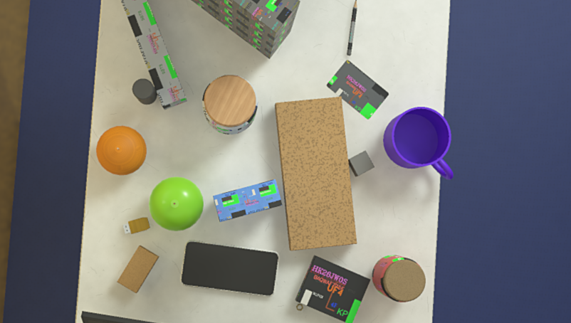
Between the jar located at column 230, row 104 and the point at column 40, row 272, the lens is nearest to the jar located at column 230, row 104.
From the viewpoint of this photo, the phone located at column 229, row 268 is 4.4 ft away.
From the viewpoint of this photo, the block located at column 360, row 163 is 4.4 ft away.
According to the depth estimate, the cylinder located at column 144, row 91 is 4.3 ft from the camera.
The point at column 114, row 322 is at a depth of 3.8 ft.
